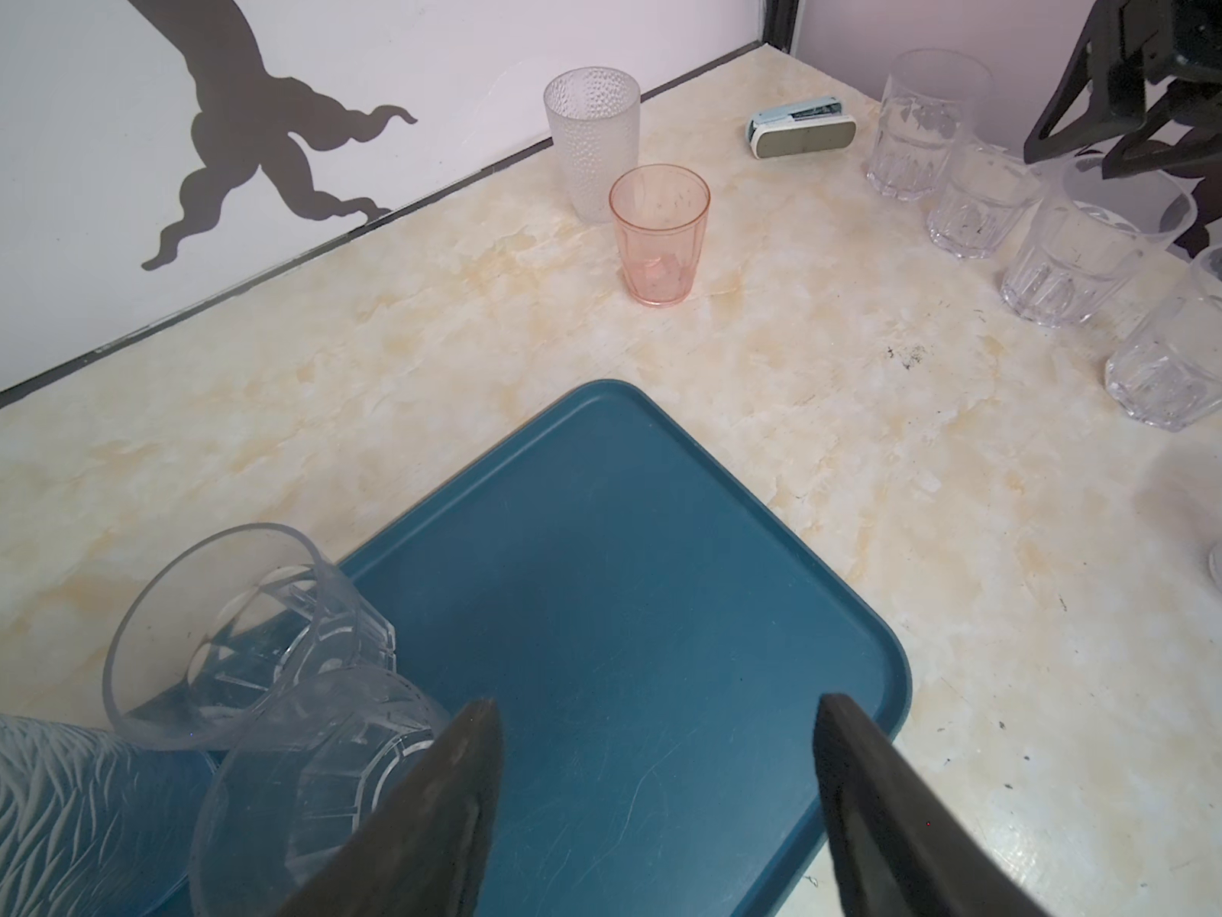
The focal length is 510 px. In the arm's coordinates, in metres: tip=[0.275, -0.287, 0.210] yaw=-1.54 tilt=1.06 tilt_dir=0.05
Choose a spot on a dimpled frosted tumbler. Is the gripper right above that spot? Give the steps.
Dimpled frosted tumbler: pixel (593, 135)
Where the gripper would land: (661, 776)
Gap right in the image: about -0.045 m
Gap up in the image: about 0.393 m
Image right, in the arm's axes = (cos(yaw), sin(yaw)) = (cos(-1.54), sin(-1.54)) = (0.031, -1.000)
Image up, in the arm's axes = (-sin(yaw), cos(yaw)) = (1.000, 0.031)
Move = gap right * image right + gap up * image up = -0.045 * (0.031, -1.000) + 0.393 * (1.000, 0.031) = (0.392, 0.057) m
Goal = tip + move = (0.275, -0.287) + (0.392, 0.057) = (0.667, -0.230) m
Distance to move = sqrt(0.392^2 + 0.057^2) = 0.396 m
Lined up (within 0.02 m)? 0.396 >= 0.02, so no
